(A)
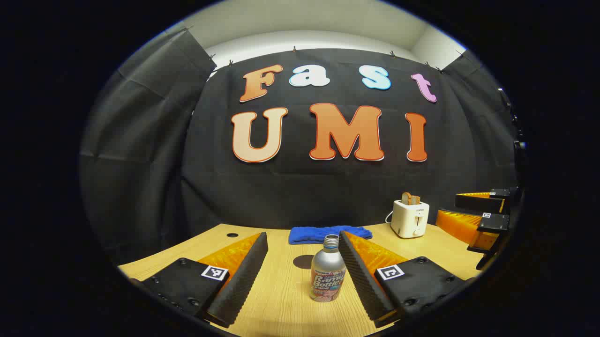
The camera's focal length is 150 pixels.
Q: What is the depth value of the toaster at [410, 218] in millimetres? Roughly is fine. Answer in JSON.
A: {"result_mm": 433}
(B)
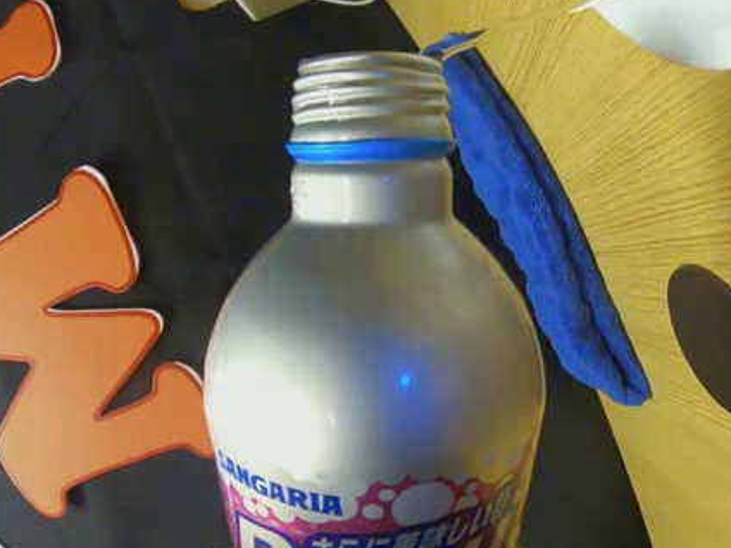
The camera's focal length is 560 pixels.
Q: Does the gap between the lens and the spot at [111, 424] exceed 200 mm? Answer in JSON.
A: {"result": true}
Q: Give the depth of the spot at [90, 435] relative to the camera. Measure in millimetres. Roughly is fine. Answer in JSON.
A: {"result_mm": 547}
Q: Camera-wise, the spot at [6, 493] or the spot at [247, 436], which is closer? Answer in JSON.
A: {"result": "spot at [247, 436]"}
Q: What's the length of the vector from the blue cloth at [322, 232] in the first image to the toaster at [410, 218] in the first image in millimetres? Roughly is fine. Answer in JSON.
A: {"result_mm": 372}
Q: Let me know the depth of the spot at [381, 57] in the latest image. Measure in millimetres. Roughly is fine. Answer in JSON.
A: {"result_mm": 85}
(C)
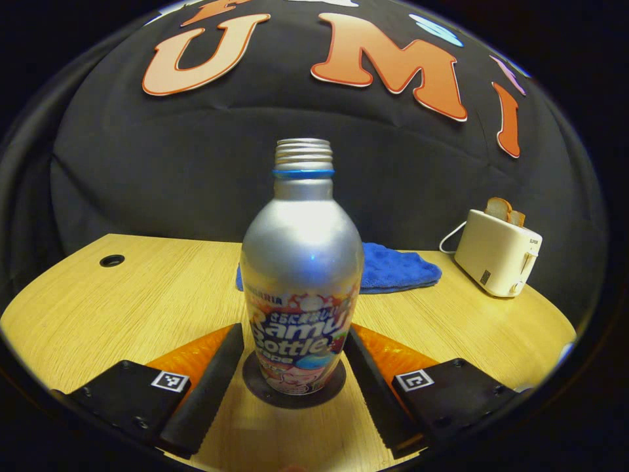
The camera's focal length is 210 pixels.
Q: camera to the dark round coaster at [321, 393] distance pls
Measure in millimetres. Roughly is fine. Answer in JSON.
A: {"result_mm": 121}
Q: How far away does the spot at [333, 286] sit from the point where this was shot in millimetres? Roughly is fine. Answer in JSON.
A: {"result_mm": 81}
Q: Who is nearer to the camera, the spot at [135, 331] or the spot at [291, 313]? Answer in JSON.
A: {"result": "spot at [291, 313]"}
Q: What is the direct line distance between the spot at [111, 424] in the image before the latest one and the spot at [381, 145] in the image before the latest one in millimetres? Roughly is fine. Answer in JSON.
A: {"result_mm": 581}
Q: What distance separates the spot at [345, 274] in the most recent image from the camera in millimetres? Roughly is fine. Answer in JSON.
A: {"result_mm": 83}
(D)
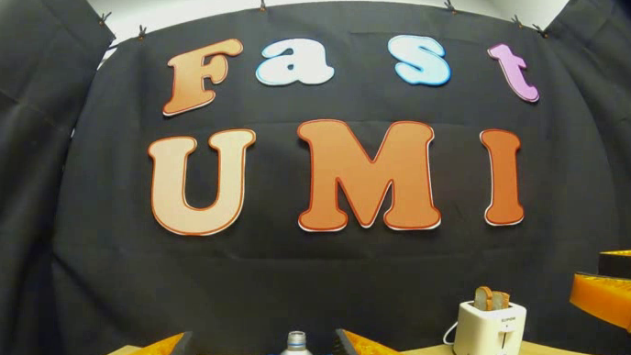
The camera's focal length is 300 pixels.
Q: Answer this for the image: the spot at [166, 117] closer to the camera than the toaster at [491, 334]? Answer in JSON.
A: {"result": false}
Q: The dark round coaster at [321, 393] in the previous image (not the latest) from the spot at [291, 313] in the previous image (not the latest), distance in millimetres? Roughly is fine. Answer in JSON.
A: {"result_mm": 113}
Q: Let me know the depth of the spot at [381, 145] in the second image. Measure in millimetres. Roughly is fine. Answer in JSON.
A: {"result_mm": 85}
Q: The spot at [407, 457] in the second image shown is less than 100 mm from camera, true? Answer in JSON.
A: {"result": true}
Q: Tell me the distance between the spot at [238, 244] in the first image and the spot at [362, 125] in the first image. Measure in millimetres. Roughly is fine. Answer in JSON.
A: {"result_mm": 734}
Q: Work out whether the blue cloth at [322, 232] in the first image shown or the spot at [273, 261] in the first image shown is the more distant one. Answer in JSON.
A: {"result": "blue cloth at [322, 232] in the first image shown"}
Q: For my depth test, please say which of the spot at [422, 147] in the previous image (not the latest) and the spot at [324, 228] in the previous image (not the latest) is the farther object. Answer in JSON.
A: {"result": "spot at [422, 147] in the previous image (not the latest)"}
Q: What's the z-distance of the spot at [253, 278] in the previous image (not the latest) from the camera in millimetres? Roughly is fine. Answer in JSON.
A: {"result_mm": 83}
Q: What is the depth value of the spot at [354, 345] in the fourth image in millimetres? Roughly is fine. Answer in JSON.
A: {"result_mm": 121}
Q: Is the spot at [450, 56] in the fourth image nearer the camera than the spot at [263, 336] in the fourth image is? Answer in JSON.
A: {"result": false}
